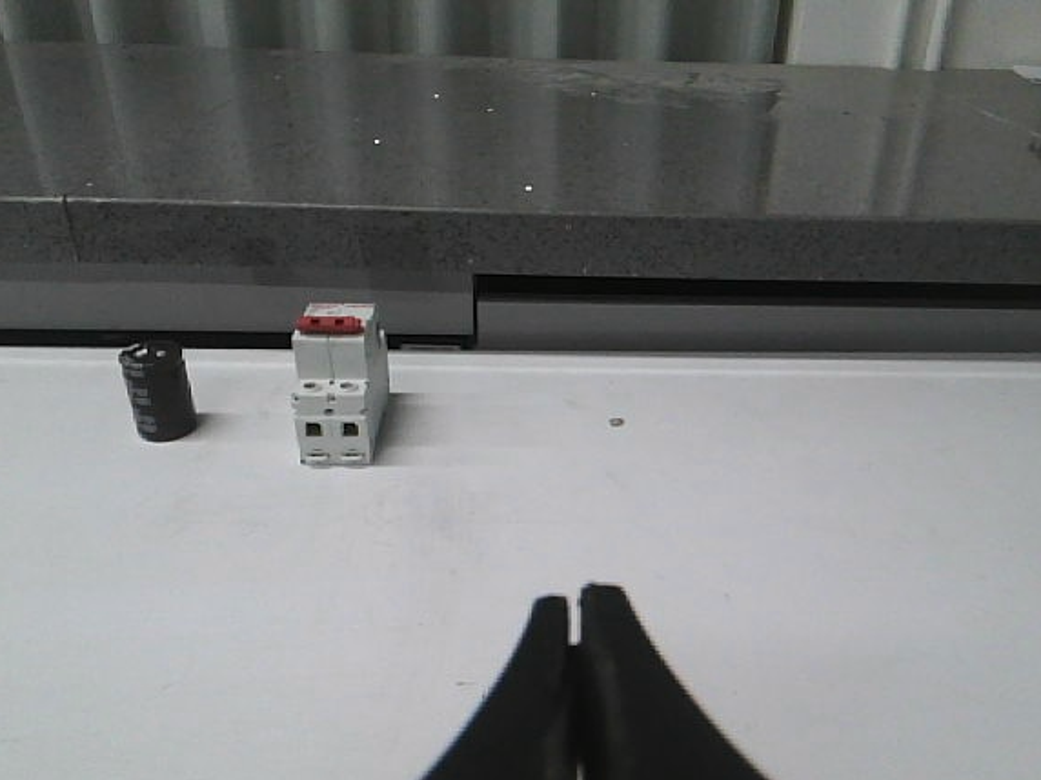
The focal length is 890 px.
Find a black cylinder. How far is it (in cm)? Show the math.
Pixel: (162, 410)
Edges: (147, 343), (171, 438)
Size in pixels = sqrt((171 - 147)^2 + (438 - 343)^2) = 98 px
Actual size ≈ 5.1 cm
Distance = focal length * actual size / size in pixels = 890 * 5.1 / 98 = 46.3 cm
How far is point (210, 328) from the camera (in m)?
0.56
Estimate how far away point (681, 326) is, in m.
0.59
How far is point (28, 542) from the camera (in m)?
0.40
